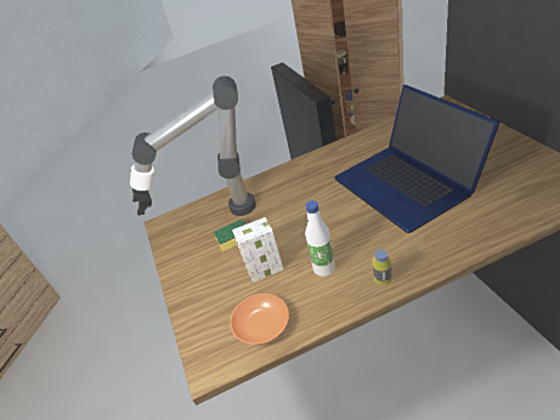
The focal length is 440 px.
how far away is the bottle @ (318, 242) from the camera in this shot
Tell me briefly.

3.7 ft.

distance the bottle @ (318, 242) and the sponge @ (227, 236)
Tell me briefly.

Roughly 1.1 ft.

What's nearer the camera in this picture, the spot at (425, 138) or the box @ (258, 249)? Answer in a sentence.

It looks like the box @ (258, 249) is nearer.

I'd like to know how much farther the spot at (468, 66) is than the spot at (454, 132) from where the camera is. Answer in a sentence.

My estimate is 0.9 ft.

If I drew a straight line from the spot at (396, 175) to the box @ (258, 249), how long would it be? Answer in a sentence.

The distance is about 1.8 ft.

Need depth of the sponge @ (227, 236) from the camera. Answer in a sentence.

I'd say 4.4 ft.

